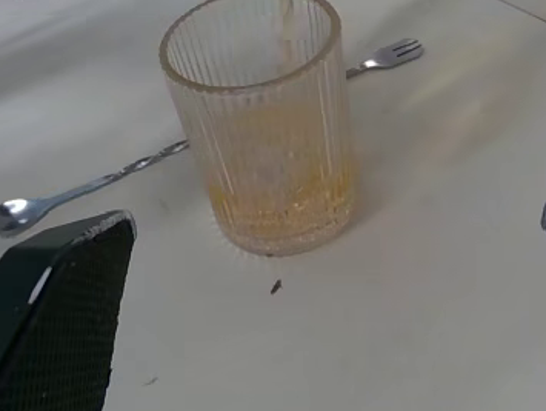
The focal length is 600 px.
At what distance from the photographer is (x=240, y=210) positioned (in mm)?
256

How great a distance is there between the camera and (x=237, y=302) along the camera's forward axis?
0.256m

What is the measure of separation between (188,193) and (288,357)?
0.344 ft

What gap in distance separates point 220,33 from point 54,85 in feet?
0.588

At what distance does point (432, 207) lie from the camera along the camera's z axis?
272 millimetres

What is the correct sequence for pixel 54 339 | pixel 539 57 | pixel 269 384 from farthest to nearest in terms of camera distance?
pixel 539 57
pixel 269 384
pixel 54 339

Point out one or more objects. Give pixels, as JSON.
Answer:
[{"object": "glass", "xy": [260, 119]}]

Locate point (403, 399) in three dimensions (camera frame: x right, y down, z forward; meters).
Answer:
(0.046, 0.069, 0.216)

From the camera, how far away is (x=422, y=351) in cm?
22.7

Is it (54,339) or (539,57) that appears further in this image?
(539,57)

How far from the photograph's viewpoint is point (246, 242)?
0.895ft

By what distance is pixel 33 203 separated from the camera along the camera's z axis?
1.019 ft

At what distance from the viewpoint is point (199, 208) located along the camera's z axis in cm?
29.4

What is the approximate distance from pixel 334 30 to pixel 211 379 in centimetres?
13.8

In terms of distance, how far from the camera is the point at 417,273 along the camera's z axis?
0.823 ft

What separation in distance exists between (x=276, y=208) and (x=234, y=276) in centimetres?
3.7

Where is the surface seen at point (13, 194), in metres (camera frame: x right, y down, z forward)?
(-0.137, -0.006, 0.319)

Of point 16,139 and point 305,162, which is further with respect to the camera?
point 16,139
